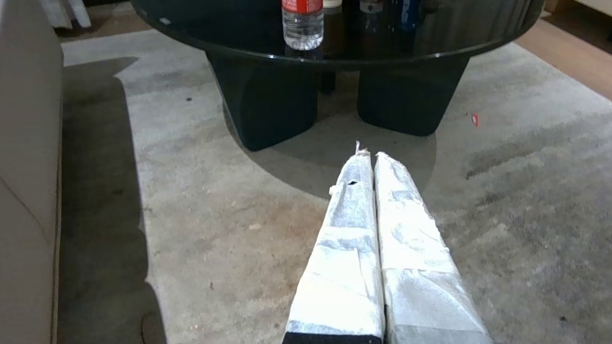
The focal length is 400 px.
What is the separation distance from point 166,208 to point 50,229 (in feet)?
0.901

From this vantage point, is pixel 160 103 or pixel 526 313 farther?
pixel 160 103

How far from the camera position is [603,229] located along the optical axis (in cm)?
88.6

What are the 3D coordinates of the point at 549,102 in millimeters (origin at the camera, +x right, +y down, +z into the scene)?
(819, -233, 1271)

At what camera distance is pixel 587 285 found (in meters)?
0.782

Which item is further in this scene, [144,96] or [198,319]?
[144,96]

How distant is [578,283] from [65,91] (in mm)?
1581

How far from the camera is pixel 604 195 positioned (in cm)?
96.2

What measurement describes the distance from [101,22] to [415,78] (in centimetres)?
143.5

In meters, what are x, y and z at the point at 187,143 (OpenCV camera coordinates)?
(-0.335, -0.079, 1.154)

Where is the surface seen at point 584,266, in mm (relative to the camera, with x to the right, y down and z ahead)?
(616, 208, 815)

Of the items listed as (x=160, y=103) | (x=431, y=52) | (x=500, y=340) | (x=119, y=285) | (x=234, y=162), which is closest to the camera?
(x=431, y=52)

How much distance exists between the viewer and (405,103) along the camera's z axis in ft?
3.556

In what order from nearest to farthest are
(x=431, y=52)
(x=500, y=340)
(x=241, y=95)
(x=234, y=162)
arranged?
(x=431, y=52)
(x=500, y=340)
(x=241, y=95)
(x=234, y=162)

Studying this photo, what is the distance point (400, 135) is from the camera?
115.5 centimetres

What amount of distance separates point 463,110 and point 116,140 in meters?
1.055

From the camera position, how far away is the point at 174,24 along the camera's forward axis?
721 mm

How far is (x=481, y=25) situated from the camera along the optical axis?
2.325ft

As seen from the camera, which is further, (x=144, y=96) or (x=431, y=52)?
(x=144, y=96)

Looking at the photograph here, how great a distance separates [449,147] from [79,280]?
971mm

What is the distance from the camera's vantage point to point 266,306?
2.572ft

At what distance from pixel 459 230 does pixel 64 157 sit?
1.063 meters

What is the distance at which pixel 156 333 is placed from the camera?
0.756 meters
